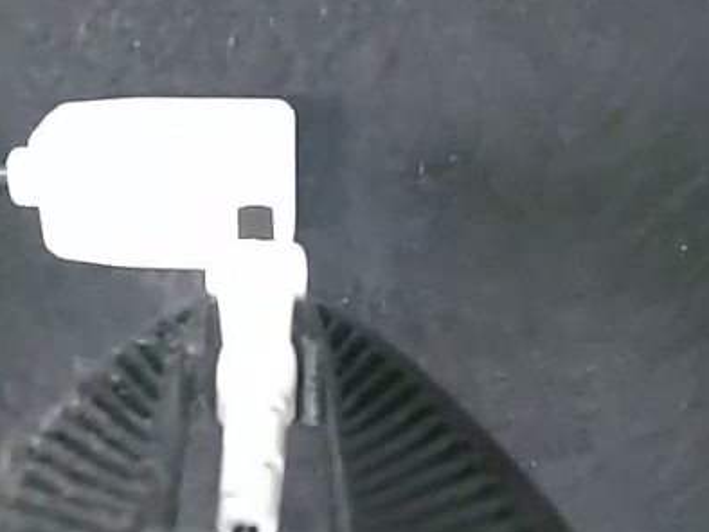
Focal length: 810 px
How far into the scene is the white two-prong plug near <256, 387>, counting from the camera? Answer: That's 12.0 cm.
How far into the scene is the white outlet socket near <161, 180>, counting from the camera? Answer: That's 15.4 cm.
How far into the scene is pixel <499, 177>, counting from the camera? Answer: That's 16.9 cm.
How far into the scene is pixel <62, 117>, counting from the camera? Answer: That's 15.6 cm.
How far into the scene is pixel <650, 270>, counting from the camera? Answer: That's 18.1 cm.
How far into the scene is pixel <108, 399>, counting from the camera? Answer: That's 10.3 cm.
